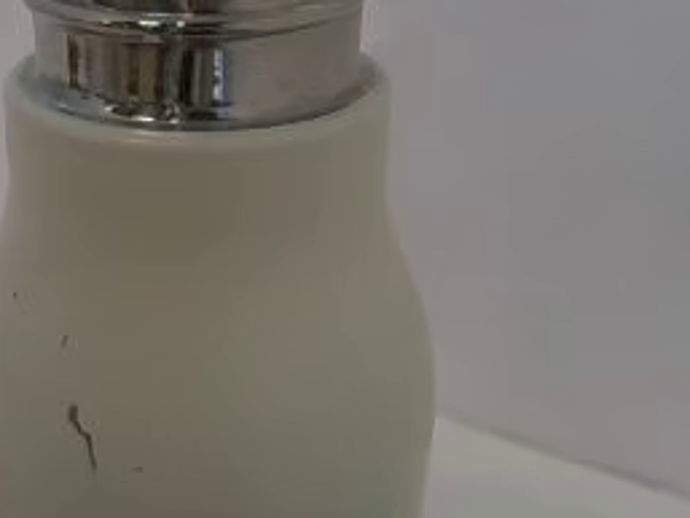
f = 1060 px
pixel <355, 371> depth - 0.126 m
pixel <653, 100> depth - 0.417 m
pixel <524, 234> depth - 0.452 m
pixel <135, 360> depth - 0.116 m
